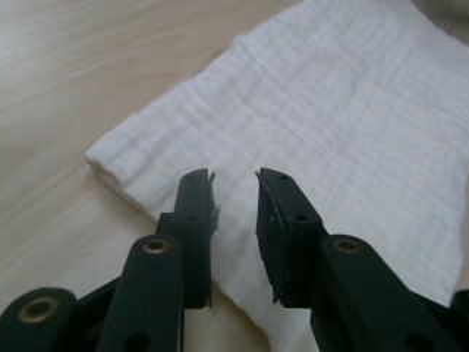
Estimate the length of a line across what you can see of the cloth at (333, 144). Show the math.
Real size ≈ 15.1 cm
Opposite edges: (231, 44), (459, 268)
Size in pixels = sqrt((459 - 231)^2 + (268 - 44)^2) = 320 px
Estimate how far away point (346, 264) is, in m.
0.065
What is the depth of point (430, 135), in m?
0.180
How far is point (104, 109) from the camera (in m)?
0.145
